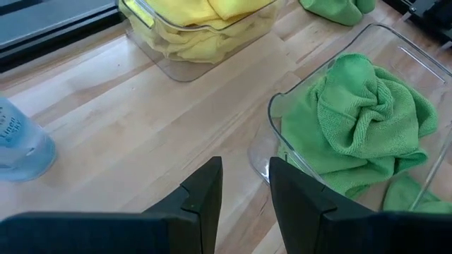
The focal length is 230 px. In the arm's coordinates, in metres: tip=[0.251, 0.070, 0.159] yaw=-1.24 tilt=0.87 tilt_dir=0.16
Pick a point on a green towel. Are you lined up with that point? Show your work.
Green towel: at (360, 112)
Where the gripper would land if lowered straight down: (207, 218)
Gap right in the image: about 0.171 m
Gap up in the image: about 0.113 m
Image right, in the arm's axes = (cos(yaw), sin(yaw)) = (cos(-1.24), sin(-1.24)) = (0.325, -0.946)
Image up, in the arm's axes = (-sin(yaw), cos(yaw)) = (0.946, 0.325)
Move = gap right * image right + gap up * image up = 0.171 * (0.325, -0.946) + 0.113 * (0.946, 0.325) = (0.162, -0.125) m
Target = tip + move = (0.251, 0.070) + (0.162, -0.125) = (0.413, -0.055) m
Distance to move = sqrt(0.162^2 + (-0.125)^2) = 0.205 m
Lined up (within 0.02 m)? 0.205 >= 0.02, so no
